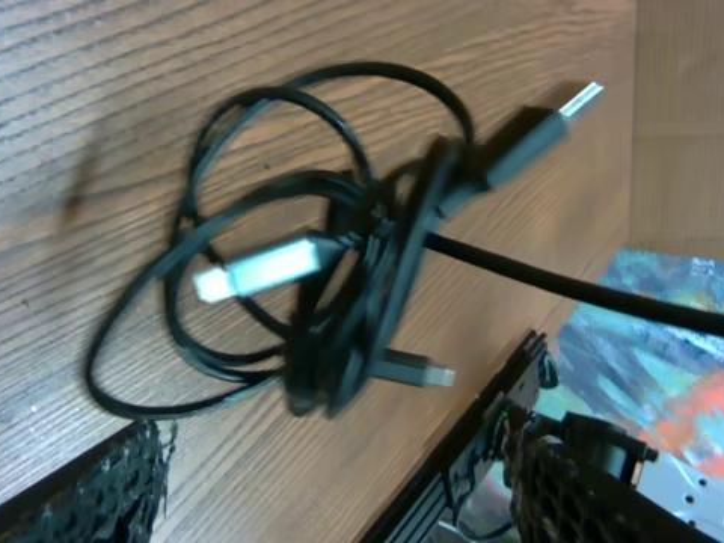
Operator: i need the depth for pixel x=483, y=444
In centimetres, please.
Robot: 53.3 centimetres
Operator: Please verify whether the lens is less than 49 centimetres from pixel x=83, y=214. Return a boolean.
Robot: true
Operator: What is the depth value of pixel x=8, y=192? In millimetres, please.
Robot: 200 millimetres
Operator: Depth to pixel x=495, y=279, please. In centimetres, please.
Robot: 55.1 centimetres
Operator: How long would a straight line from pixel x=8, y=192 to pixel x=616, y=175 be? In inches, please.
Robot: 33.2 inches
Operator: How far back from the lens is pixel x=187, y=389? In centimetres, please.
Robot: 28.1 centimetres
